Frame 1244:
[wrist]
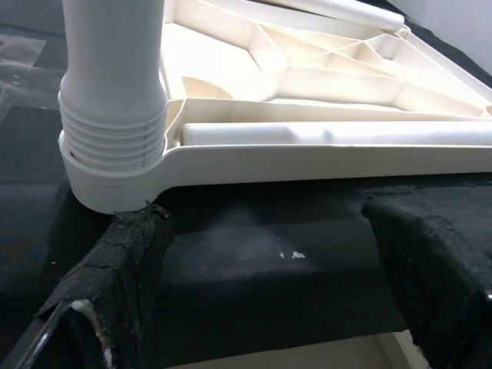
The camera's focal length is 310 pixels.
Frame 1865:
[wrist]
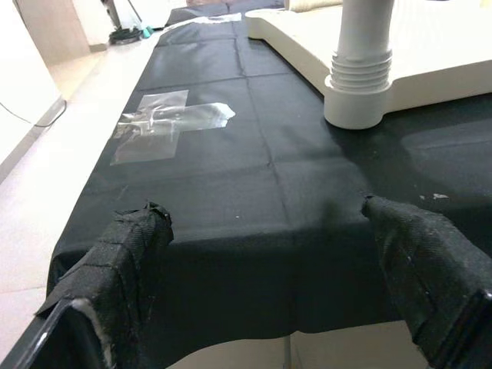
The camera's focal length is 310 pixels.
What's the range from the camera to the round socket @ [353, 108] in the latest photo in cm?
27.3
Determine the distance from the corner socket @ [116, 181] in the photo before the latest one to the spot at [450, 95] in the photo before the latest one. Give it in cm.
31.9
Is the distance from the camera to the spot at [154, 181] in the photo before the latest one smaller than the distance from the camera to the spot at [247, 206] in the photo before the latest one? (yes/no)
yes
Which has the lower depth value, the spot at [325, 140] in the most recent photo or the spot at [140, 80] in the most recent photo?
spot at [325, 140] in the most recent photo
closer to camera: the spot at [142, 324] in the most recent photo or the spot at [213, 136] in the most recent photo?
spot at [142, 324] in the most recent photo
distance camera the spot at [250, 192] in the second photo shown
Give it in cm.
24.2
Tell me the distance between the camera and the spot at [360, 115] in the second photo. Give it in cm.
27.6
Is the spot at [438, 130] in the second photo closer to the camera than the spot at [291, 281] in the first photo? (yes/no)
no
